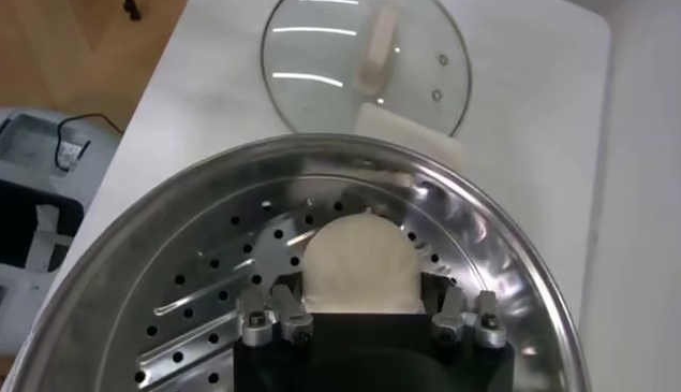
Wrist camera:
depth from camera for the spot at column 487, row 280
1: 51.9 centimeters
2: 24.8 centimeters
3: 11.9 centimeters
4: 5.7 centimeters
2
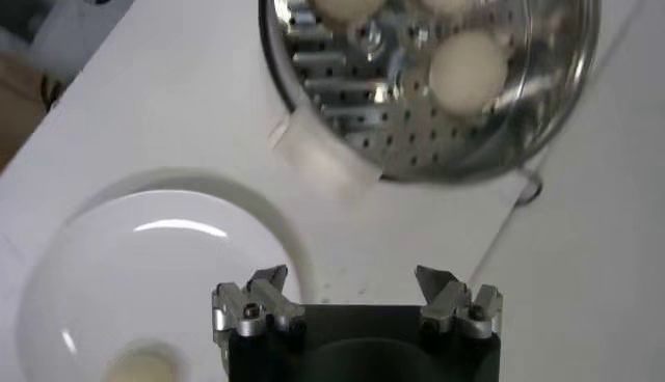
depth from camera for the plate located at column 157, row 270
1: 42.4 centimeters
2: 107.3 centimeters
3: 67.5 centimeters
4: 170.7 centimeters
1
